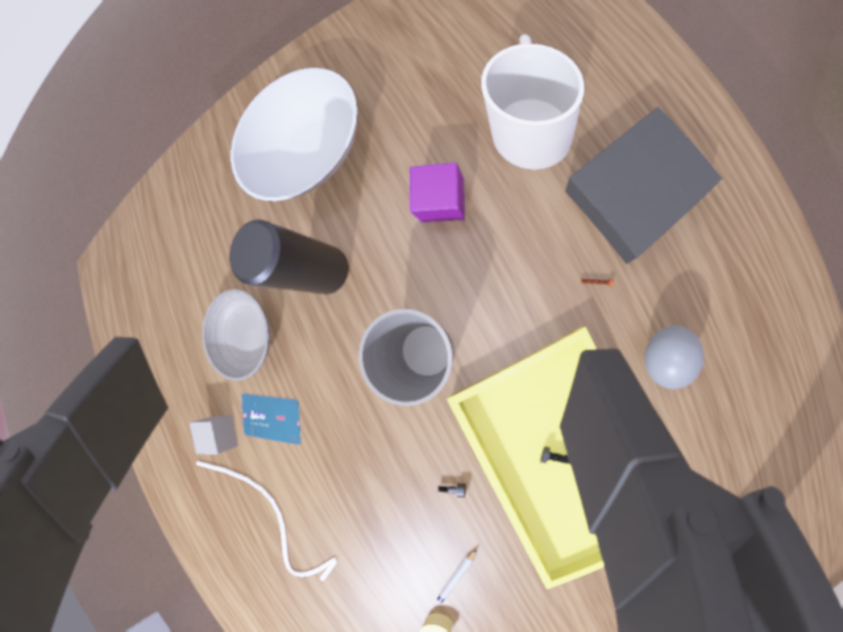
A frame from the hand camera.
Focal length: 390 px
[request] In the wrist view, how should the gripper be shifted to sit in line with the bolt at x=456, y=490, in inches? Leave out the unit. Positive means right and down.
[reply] [1.9, 11.1]
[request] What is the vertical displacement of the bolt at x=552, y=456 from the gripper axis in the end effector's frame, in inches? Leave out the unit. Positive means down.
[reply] 9.1
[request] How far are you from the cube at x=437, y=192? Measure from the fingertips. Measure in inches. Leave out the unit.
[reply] 11.4
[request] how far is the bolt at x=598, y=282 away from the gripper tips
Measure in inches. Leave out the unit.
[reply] 12.6
